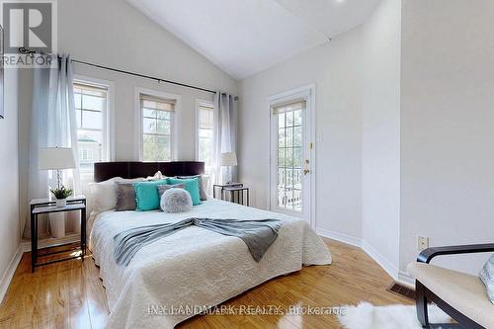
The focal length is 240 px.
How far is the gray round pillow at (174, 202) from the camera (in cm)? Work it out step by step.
Endpoints: (160, 200), (192, 200)
True size ≈ 37.3 cm
Size in pixels = 192 - 160 = 32 px
Distance from the camera = focal length · true size / size in pixels = 240 · 37.3 / 32 = 279.8 cm
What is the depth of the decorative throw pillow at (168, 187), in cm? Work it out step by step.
Endpoints: (158, 195), (184, 185)
True size ≈ 35.4 cm
Size in pixels = √((184 - 158)² + (195 - 185)²) = 28 px
Distance from the camera = focal length · true size / size in pixels = 240 · 35.4 / 28 = 303.4 cm
